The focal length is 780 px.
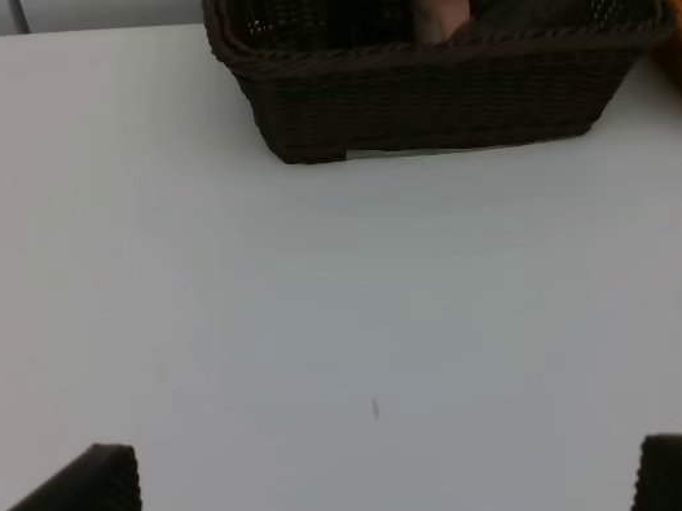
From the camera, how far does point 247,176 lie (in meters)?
0.541

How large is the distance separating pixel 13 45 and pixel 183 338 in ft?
1.064

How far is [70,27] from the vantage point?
68.8 cm

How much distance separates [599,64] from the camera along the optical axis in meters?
0.502

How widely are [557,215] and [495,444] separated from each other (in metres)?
0.178

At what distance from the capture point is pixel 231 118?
581 millimetres

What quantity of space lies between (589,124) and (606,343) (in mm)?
179

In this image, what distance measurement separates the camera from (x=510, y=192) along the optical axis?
0.535 meters

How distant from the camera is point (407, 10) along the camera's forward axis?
0.642 meters

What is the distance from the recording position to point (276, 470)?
402 mm

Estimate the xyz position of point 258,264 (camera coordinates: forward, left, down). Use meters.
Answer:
(0.490, 0.051, 0.006)

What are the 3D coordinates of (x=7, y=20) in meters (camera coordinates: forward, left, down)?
(0.677, 0.280, -0.198)

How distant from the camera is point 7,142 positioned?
1.834 ft

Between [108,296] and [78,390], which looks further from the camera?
[108,296]

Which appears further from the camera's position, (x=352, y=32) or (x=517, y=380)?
(x=352, y=32)

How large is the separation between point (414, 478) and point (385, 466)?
16 mm

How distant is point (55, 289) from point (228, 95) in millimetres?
205

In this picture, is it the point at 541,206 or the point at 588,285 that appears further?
the point at 541,206

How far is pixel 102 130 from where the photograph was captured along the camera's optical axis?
0.570 meters

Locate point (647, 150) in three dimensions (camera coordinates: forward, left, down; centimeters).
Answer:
(56.3, -21.9, -7.5)

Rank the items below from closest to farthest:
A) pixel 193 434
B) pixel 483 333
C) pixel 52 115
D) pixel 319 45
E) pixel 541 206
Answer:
pixel 193 434, pixel 483 333, pixel 541 206, pixel 52 115, pixel 319 45

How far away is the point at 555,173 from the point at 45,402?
1.168 ft

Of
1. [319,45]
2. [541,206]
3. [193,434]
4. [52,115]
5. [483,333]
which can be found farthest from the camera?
[319,45]
